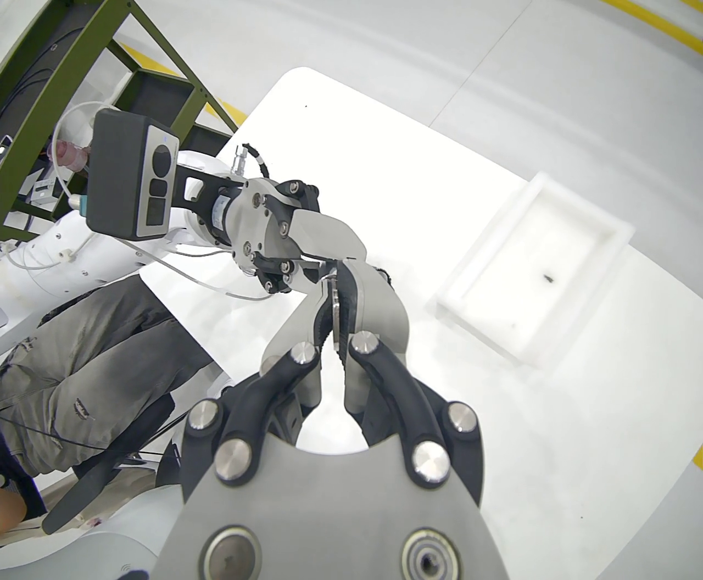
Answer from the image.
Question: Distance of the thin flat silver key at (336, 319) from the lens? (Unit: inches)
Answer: Roughly 4.6 inches

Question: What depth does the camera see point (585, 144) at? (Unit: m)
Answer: Roughly 0.983 metres

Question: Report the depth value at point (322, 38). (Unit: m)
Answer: Roughly 1.315 metres

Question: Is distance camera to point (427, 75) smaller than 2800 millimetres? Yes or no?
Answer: Yes

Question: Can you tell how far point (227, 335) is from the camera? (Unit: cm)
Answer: Roughly 50.3 centimetres

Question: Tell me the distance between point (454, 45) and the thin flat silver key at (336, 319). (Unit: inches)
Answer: Roughly 64.3 inches

